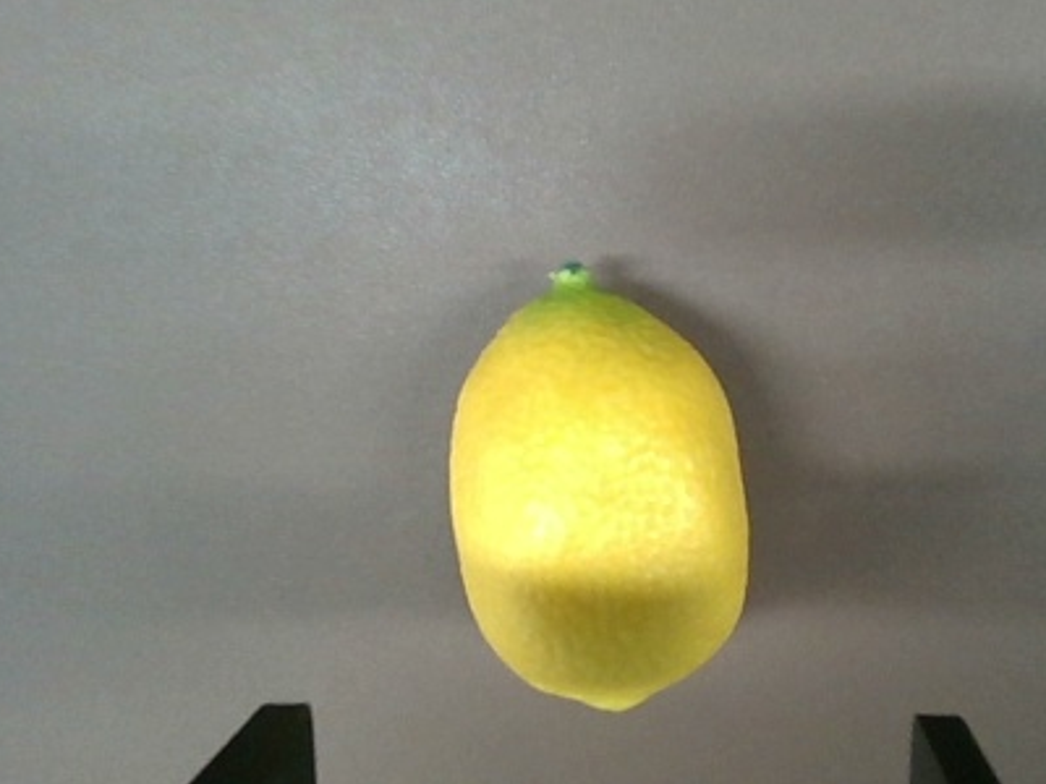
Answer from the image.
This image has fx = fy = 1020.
Quick check: width of the yellow lemon seen at [597, 492]?
Answer:
5.6 centimeters
What's the end-to-end length of the yellow lemon seen at [597, 492]?
Answer:
8.9 centimeters
